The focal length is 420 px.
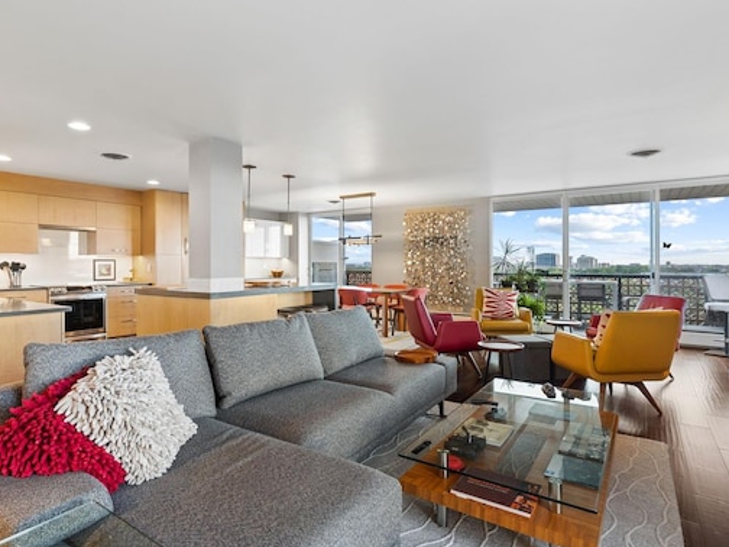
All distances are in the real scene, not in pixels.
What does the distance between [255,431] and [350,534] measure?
0.89 metres

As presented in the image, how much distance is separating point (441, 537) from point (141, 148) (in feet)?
14.1

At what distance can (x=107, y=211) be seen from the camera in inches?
248

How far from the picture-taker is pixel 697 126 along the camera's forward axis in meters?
3.89

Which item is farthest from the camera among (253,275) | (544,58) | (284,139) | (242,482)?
(253,275)

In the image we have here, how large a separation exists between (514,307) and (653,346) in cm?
238

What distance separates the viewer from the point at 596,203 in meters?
7.14

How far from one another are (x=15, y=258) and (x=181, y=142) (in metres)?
3.60

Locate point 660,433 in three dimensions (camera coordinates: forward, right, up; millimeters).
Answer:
(3244, 2130, -1155)

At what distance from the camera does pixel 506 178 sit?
6.15m

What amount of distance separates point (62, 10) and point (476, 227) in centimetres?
708

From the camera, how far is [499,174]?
585 cm

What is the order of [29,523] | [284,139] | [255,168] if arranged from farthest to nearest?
[255,168]
[284,139]
[29,523]

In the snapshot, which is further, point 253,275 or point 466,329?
point 253,275

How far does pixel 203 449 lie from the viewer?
173 centimetres

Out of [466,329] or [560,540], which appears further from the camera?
[466,329]

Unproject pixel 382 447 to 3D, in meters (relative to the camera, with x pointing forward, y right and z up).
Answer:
(2.82, 0.11, -1.14)

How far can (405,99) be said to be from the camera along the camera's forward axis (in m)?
3.12

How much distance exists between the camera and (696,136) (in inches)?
166

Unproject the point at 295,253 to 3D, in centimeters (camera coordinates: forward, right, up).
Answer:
(1001, -166, 47)

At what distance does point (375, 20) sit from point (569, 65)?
1.31 m

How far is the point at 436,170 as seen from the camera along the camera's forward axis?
18.3 ft

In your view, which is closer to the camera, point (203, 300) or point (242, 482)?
point (242, 482)
